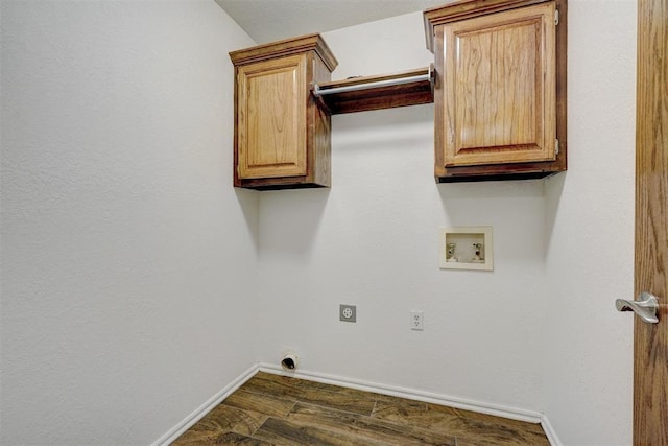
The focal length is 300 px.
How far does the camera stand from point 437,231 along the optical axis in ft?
5.76

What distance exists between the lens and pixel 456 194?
1727mm

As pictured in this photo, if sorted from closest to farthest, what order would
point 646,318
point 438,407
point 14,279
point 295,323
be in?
point 646,318 → point 14,279 → point 438,407 → point 295,323

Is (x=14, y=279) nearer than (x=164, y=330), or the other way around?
(x=14, y=279)

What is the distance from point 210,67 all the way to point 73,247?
46.1 inches

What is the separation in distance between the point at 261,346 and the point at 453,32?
2198 millimetres

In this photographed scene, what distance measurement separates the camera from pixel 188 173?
1565mm

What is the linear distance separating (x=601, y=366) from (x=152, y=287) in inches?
69.5

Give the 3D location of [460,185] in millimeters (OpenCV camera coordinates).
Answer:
(721, -214, 1717)

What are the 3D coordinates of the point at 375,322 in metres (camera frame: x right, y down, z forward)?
(0.26, 0.62, 1.88)

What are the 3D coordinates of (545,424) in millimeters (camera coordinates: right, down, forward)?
(1071, 1021, 1529)

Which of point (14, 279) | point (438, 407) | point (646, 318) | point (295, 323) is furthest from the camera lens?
point (295, 323)

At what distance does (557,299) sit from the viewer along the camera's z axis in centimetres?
141

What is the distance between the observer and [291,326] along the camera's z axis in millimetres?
2078

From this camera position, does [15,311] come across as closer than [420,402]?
Yes

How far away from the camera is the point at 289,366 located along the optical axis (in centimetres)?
204

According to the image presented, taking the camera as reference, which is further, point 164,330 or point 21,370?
point 164,330

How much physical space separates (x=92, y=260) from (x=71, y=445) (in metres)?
0.64

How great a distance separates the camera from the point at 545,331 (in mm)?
1564

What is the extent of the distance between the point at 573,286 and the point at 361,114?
1.41 metres

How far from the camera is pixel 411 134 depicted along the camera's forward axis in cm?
181

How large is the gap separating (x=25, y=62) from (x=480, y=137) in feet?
5.61

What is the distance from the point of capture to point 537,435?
1493mm
